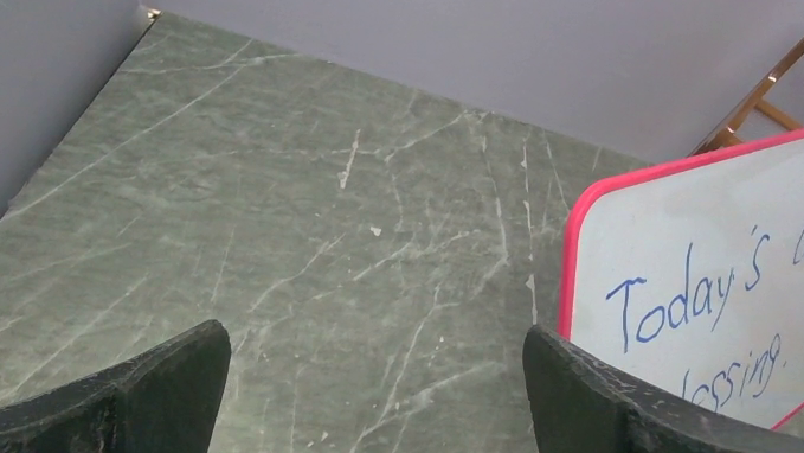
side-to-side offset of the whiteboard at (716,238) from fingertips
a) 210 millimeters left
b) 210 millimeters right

b

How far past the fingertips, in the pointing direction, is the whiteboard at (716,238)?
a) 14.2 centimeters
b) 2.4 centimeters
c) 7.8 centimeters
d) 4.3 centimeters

a

